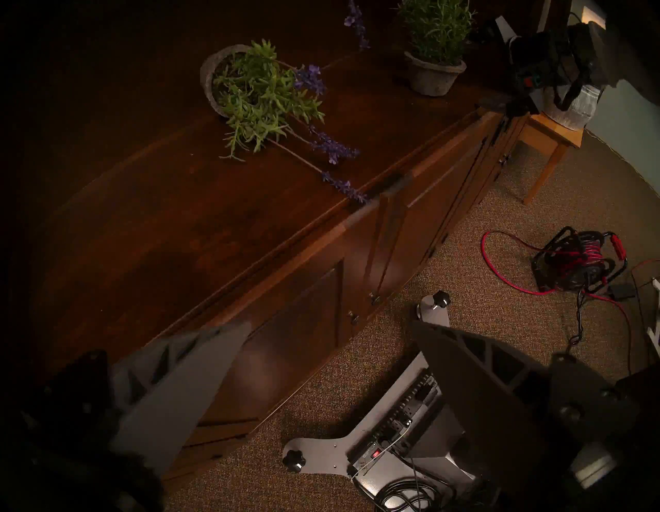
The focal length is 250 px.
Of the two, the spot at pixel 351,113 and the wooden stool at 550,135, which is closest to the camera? Going with the spot at pixel 351,113.
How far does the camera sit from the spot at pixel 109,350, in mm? Depth: 178 mm.
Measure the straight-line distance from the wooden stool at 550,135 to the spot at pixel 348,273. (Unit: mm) About 1328 mm, straight-line.
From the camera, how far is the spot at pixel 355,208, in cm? 26.4 cm or so.
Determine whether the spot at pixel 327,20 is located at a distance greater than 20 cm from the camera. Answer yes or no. yes
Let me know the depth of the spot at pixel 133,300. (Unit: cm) Looks like 20.2 cm.
